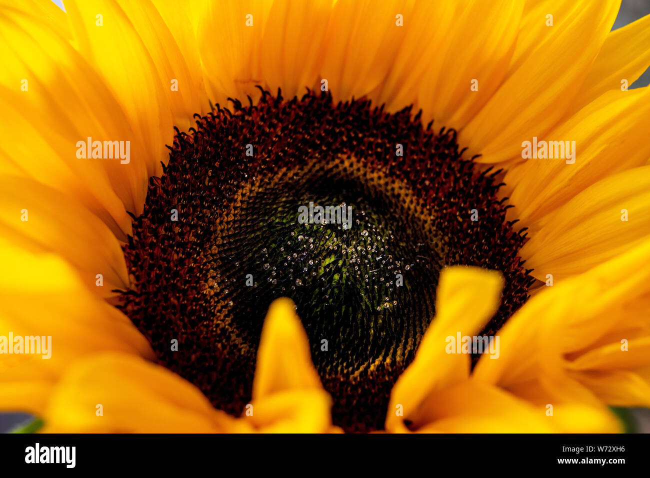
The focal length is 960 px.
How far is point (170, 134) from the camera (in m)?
0.23
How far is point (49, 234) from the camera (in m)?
0.18
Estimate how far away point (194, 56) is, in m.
0.23
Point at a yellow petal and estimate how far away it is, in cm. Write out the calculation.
Position in the image: (130, 400)
Edges: (52, 392), (247, 427)
Span in the image = sqrt((247 - 52)**2 + (427 - 392)**2) = 198 px
Physical span ~ 3.3 cm
Depth = focal length * physical span / span in the image = 960 * 3.3 / 198 = 16.0 cm
